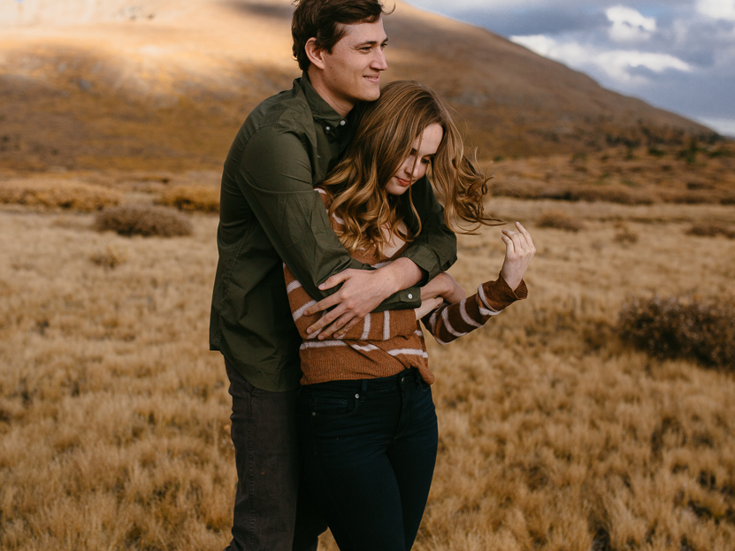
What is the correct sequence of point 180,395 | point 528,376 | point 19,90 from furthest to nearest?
1. point 19,90
2. point 528,376
3. point 180,395

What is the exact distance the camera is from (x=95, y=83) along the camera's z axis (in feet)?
239

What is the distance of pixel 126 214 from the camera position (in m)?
12.7

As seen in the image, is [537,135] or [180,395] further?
[537,135]

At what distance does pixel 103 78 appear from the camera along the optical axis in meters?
74.4

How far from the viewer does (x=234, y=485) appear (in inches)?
133

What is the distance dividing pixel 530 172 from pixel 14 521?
109 ft

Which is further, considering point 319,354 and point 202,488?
point 202,488

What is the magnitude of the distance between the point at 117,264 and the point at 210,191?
421 inches

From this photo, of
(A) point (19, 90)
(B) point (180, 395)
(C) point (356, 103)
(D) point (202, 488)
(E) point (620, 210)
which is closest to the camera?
(C) point (356, 103)

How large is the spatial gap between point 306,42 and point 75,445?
11.8 feet

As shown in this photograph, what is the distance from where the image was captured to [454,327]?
2043 millimetres

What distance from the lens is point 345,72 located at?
1.59m

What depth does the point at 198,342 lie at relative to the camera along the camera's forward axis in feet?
19.5

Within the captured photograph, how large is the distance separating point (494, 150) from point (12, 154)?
59.9 meters

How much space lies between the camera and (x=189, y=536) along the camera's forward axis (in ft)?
9.35

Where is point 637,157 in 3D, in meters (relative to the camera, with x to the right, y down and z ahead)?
(18.58, -8.16, 34.95)

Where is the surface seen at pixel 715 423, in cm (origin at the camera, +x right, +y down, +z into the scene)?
(310, 131, 464)

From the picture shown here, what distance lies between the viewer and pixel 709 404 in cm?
488

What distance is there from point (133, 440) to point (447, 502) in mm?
2405

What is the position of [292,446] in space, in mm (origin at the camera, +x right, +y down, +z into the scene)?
(-265, 597, 1751)

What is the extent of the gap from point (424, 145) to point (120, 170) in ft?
165

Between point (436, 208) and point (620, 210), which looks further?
point (620, 210)
